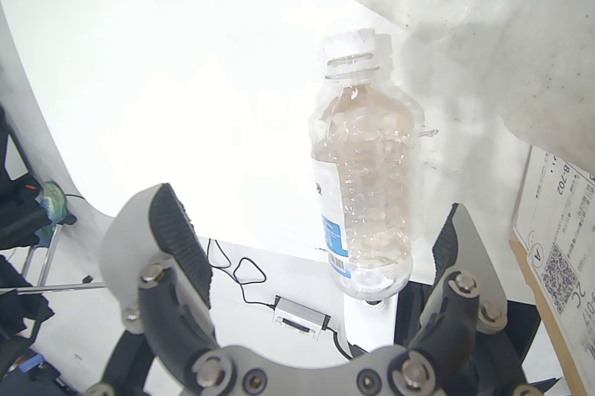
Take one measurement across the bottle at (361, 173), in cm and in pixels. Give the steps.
Physical span: about 18.9 cm
Endpoints: (361, 29), (361, 299)
Apparent span = 299 - 29 = 270 px
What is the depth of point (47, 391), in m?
3.079
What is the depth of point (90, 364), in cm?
272.5
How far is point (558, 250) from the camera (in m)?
0.135
